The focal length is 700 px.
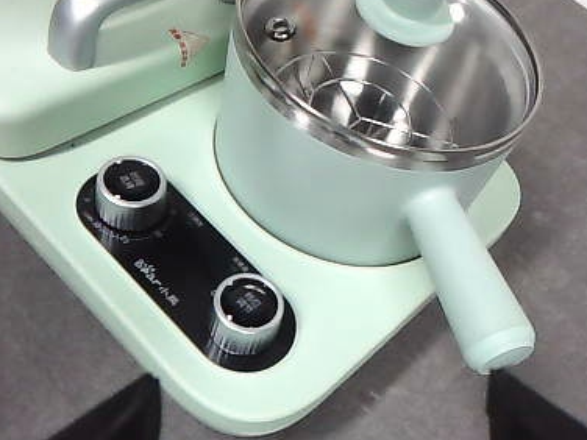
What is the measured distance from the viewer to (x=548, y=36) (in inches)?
25.87

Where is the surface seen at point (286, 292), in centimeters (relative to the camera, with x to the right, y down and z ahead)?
(-0.4, 3.7, 35.4)

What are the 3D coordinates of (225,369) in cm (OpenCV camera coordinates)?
(-3.1, 6.8, 32.0)

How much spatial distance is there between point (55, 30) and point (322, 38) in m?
0.137

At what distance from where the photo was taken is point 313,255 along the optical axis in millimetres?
370

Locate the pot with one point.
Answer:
(358, 89)

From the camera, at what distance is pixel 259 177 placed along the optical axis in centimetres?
35.4

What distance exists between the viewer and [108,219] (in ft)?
1.141

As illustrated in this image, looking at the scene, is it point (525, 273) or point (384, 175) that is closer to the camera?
point (384, 175)

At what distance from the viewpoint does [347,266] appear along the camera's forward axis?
37.3cm

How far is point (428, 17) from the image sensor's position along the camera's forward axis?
33.1 centimetres

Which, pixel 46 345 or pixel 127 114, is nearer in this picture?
pixel 46 345

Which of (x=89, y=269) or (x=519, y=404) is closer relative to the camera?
(x=519, y=404)

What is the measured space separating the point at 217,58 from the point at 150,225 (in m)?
0.121

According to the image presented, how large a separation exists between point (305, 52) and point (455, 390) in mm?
212

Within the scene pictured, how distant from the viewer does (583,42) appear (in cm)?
66.4

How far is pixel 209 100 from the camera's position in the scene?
420 millimetres

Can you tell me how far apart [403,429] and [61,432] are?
0.311 meters
